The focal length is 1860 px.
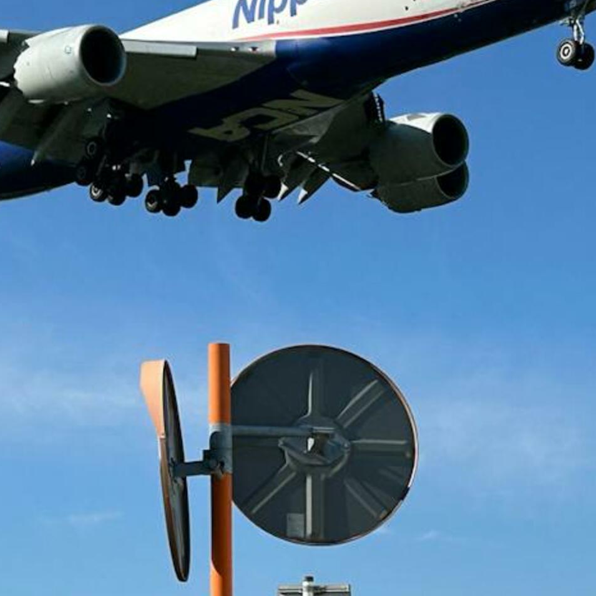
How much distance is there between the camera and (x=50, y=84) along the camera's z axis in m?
29.4

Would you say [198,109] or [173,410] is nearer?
[173,410]

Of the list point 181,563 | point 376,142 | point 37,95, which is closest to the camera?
point 181,563

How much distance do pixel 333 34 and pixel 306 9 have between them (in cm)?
94

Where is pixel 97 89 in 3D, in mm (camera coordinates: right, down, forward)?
(-3180, -3303, 29342)

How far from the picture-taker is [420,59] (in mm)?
30736

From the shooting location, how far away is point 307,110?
108 ft

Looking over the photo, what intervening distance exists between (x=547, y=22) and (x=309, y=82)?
166 inches

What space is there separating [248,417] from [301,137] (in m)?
27.6

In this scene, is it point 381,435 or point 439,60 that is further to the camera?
point 439,60

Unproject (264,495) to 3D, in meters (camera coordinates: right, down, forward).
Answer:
(-0.14, 0.83, 7.81)

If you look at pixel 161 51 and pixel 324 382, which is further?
pixel 161 51

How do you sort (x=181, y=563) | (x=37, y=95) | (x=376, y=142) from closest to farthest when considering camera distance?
(x=181, y=563)
(x=37, y=95)
(x=376, y=142)

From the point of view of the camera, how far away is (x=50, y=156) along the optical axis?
1350 inches

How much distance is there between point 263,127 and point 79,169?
3.46 m

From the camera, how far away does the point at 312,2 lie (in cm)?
3143

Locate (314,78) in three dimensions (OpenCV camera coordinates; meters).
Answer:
(0.27, -3.69, 31.37)

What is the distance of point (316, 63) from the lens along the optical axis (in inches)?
1225

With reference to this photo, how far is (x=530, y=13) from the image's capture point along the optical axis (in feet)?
96.3

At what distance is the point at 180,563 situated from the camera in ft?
24.6

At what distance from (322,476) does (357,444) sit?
0.65 ft

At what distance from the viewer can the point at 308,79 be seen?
31415mm

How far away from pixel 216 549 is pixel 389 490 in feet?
2.60
